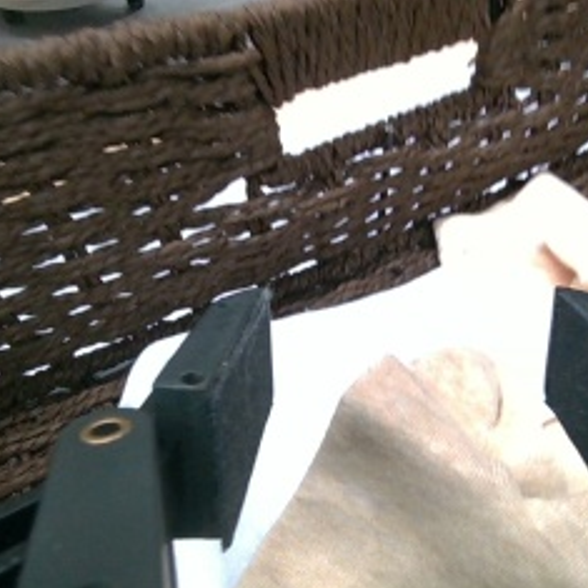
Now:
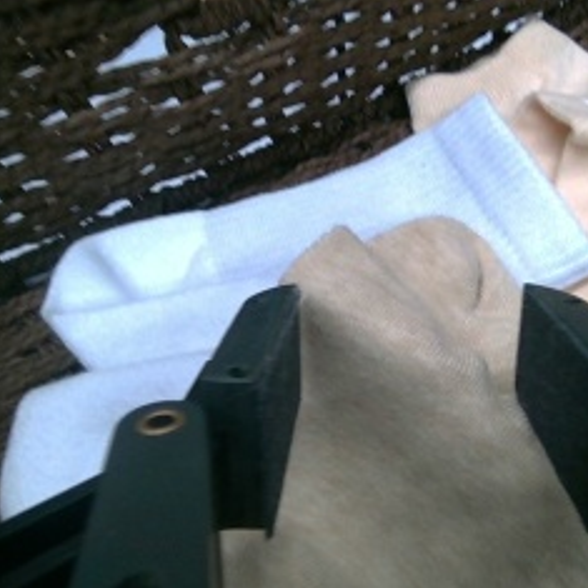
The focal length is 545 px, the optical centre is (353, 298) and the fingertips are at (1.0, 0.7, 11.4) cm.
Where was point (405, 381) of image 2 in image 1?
[444, 488]
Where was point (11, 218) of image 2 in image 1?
[94, 322]
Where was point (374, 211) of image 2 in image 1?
[407, 332]
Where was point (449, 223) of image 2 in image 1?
[474, 353]
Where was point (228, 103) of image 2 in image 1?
[290, 236]
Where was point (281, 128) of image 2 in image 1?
[327, 254]
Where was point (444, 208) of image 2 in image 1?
[470, 340]
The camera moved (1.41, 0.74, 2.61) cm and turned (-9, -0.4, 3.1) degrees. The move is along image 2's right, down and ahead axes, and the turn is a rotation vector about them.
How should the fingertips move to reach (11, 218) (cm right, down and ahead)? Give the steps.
Match in image 1: (94, 322)
Lens distortion: small
Corrected for the turn = (94, 322) rotated by (9, 0.4, -3.1) degrees = (97, 250)
Disparity in x = 97 − 11 = 86 px
Pixels from centre = 97 − 353 = -256 px
Depth = (focal length × move right − pixels from centre × move ahead) ÷ disparity = (545 × 1.41 − (-256) × 2.61) ÷ 86 = (768.45 − (-668.16)) ÷ 86 = 1436.61 ÷ 86 = 16.7 cm
Right of the camera = (x − centre x) × depth ÷ focal length = (11 − 353) × 16.7 ÷ 545 = -10.5 cm
Down from the camera = (y − centre y) × depth ÷ focal length = (218 − 298) × 16.7 ÷ 545 = -2.5 cm
Offset = (right, down, depth) − fingertips = (-10.5, -2.5, 16.7) − (1.0, 0.7, 11.4) = (-11.5, -3.2, 5.3) cm
Between the fingers? no
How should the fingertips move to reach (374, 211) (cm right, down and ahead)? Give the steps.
Match in image 1: (407, 332)
Lens distortion: small
Corrected for the turn = (407, 332) rotated by (9, 0.4, -3.1) degrees = (410, 243)
Disparity in x = 410 − 374 = 36 px
Pixels from centre = 410 − 353 = 57 px
Depth = (focal length × move right − pixels from centre × move ahead) ÷ disparity = (545 × 1.41 − 57 × 2.61) ÷ 36 = (768.45 − 148.77) ÷ 36 = 619.68 ÷ 36 = 17.2 cm
Right of the camera = (x − centre x) × depth ÷ focal length = (374 − 353) × 17.2 ÷ 545 = 0.7 cm
Down from the camera = (y − centre y) × depth ÷ focal length = (211 − 298) × 17.2 ÷ 545 = -2.7 cm
Offset = (right, down, depth) − fingertips = (0.7, -2.7, 17.2) − (1.0, 0.7, 11.4) = (-0.3, -3.4, 5.8) cm
Between the fingers? no
